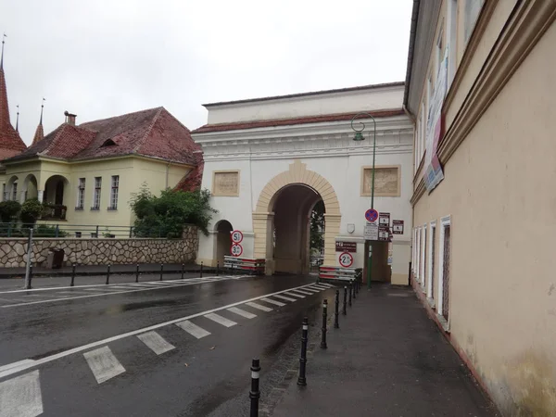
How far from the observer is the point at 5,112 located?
47125 mm

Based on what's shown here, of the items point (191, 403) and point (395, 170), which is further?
point (395, 170)

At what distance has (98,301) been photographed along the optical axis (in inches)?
501

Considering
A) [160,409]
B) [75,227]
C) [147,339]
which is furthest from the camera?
[75,227]

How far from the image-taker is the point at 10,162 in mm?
34938

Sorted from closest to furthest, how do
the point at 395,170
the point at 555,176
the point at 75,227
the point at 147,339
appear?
1. the point at 555,176
2. the point at 147,339
3. the point at 395,170
4. the point at 75,227

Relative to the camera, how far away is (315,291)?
18.8 meters

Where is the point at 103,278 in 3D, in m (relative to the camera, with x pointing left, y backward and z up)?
(7.57, -19.00, -3.03)

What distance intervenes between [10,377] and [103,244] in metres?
17.9

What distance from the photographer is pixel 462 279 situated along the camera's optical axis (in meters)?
7.07

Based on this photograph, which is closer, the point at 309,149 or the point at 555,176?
the point at 555,176

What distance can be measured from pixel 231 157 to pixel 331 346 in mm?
19851

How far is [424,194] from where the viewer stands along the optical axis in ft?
47.9

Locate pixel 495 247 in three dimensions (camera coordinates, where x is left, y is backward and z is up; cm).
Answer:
(-257, -518, -47)

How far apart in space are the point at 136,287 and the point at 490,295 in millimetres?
13757

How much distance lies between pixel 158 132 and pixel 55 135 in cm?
861

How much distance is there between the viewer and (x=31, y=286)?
15102 mm

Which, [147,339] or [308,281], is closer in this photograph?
[147,339]

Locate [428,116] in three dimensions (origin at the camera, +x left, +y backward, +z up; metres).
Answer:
(-4.32, -12.56, 2.64)

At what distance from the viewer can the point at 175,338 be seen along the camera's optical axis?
877cm

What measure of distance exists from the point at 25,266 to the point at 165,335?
1402cm

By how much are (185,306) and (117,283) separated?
622cm

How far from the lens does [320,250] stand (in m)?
52.2
